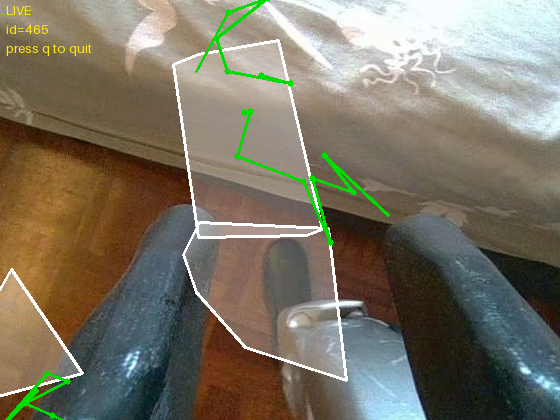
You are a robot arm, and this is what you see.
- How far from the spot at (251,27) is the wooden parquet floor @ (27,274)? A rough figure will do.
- 60 centimeters
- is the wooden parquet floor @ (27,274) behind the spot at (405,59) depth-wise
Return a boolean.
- true
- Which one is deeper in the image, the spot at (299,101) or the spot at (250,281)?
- the spot at (250,281)
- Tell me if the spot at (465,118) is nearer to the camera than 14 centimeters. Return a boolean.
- false
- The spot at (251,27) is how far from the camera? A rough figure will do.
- 25 centimeters
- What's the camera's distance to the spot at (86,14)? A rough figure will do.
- 26 centimeters
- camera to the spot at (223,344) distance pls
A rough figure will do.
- 67 centimeters
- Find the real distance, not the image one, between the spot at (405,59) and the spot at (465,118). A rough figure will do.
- 5 centimeters
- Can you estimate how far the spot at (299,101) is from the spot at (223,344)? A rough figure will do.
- 50 centimeters
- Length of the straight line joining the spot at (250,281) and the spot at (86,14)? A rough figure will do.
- 48 centimeters
